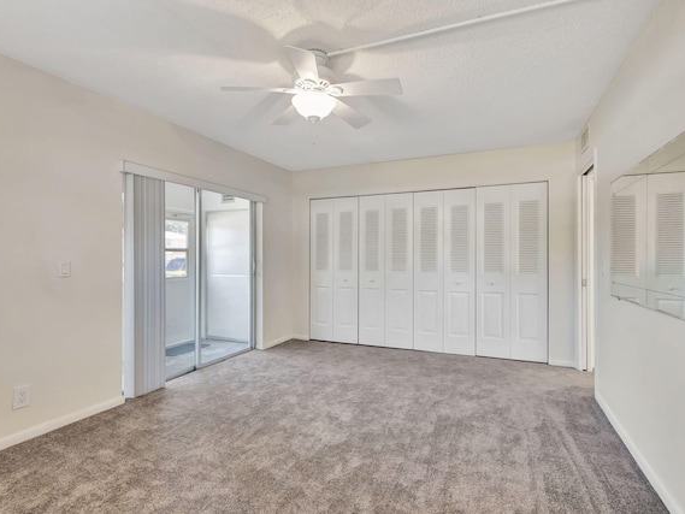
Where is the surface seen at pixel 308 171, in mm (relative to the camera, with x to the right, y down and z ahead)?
(-489, -1253, 5329)

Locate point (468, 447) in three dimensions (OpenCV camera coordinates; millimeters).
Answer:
(810, 1216, 2299)

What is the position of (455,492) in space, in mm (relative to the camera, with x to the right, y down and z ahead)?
(587, 1221, 1862)

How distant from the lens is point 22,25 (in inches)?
80.8

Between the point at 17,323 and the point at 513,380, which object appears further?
the point at 513,380

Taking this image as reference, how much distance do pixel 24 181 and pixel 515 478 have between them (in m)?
3.57

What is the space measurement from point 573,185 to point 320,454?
3735 millimetres

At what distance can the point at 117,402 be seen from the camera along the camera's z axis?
300 cm

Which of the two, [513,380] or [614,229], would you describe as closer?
[614,229]

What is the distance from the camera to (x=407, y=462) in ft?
7.00

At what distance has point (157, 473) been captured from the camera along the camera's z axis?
2057mm

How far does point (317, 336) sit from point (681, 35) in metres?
4.68

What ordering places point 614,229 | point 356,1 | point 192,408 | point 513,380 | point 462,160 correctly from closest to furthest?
1. point 356,1
2. point 614,229
3. point 192,408
4. point 513,380
5. point 462,160

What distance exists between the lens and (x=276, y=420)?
2705mm

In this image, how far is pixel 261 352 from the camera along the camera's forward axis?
15.2 feet

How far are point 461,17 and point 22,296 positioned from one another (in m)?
3.19

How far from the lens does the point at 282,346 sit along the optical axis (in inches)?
195

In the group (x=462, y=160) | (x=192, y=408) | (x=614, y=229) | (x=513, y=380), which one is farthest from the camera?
(x=462, y=160)

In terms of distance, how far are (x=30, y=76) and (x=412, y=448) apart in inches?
139

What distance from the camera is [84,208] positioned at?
2.82 m

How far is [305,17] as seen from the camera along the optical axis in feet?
6.28

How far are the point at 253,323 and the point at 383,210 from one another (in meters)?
2.28
